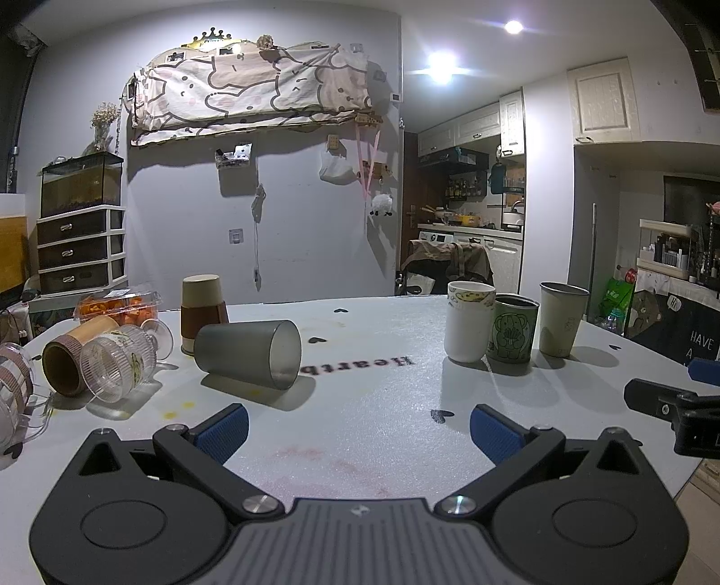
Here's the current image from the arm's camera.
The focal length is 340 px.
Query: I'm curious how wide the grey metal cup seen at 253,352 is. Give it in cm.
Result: Roughly 6.5 cm.
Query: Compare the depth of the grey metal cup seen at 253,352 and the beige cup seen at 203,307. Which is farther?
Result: The beige cup is the farther one.
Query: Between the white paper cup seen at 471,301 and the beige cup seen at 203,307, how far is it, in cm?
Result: I get 35.7 cm.
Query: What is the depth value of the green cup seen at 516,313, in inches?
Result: Close to 16.4 in.
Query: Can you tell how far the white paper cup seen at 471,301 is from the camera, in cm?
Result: 40.3 cm, roughly.
